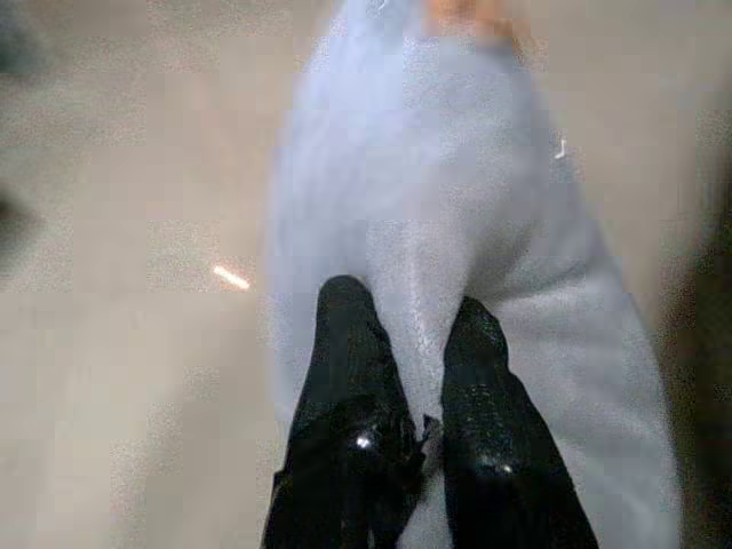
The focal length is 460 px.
Operator: Work out whether the spot at x=381, y=77 or the spot at x=641, y=490 is the more distant one.
Robot: spot at x=381, y=77
Operator: In three-dimensional space, how far apart are the spot at x=540, y=265 and the spot at x=620, y=358? Give it in cm. Just the number.
Robot: 3.6
Operator: 20 cm — is the spot at x=540, y=265 closer than that to the camera? Yes or no?
Robot: Yes
Operator: depth from camera for the spot at x=405, y=159
Give it in cm. Just the number.
Robot: 10.1
Operator: Distance of the spot at x=432, y=182 from the lens? Give it in cm. Just the number.
Robot: 9.2
Operator: In this image, is the spot at x=620, y=358 over 20 cm away from the camera? Yes or no?
Robot: No
Operator: Estimate the distance that separates the spot at x=405, y=159 and the spot at x=432, y=182. Give it in cm. Just the number.
Robot: 1.2
